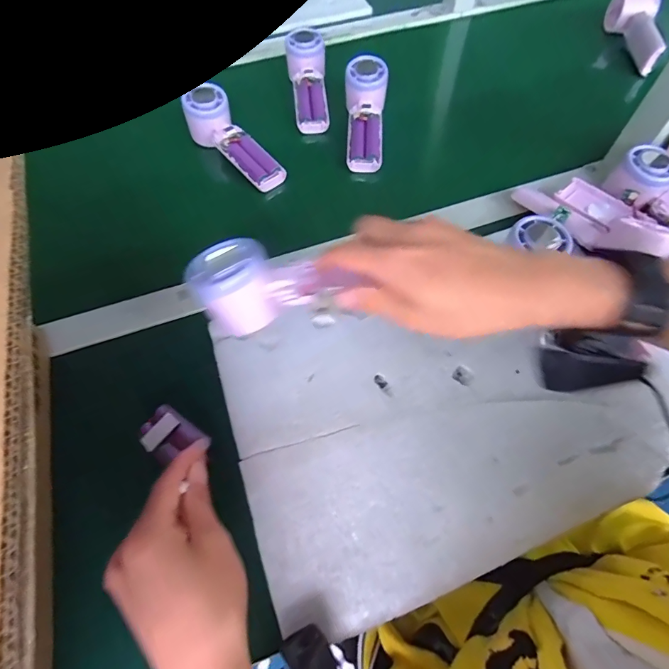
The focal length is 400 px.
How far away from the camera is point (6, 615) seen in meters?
0.125

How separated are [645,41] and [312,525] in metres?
0.796

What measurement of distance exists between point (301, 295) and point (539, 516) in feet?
0.828

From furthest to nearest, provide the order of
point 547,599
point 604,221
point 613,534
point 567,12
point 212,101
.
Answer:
point 567,12 > point 212,101 > point 604,221 > point 613,534 > point 547,599

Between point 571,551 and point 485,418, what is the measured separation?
166mm

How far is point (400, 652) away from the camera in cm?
39.4

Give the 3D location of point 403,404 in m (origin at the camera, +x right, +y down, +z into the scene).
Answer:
(0.062, 0.062, 0.356)

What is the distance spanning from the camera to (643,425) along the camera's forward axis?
33.9 cm

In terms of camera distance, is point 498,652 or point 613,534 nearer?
point 498,652

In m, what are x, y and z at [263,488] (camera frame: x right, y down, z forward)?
(-0.058, 0.126, 0.326)

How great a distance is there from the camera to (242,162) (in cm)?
49.8

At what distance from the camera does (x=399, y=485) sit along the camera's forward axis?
0.324 metres

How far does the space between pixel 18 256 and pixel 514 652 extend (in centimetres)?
37.2

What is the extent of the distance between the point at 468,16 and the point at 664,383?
0.674 meters

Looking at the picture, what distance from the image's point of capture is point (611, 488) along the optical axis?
1.052ft

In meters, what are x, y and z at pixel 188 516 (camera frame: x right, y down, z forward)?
(-0.091, 0.113, 0.249)

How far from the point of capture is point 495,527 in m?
0.311

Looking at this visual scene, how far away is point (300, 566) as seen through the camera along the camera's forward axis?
302 millimetres

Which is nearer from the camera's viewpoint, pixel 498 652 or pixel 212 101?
pixel 498 652

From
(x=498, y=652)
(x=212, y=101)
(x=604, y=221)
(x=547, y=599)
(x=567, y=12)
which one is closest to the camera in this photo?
(x=498, y=652)

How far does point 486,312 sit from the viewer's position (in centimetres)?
24.1

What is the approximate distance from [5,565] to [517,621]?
1.102 ft

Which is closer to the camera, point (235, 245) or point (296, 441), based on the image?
point (235, 245)
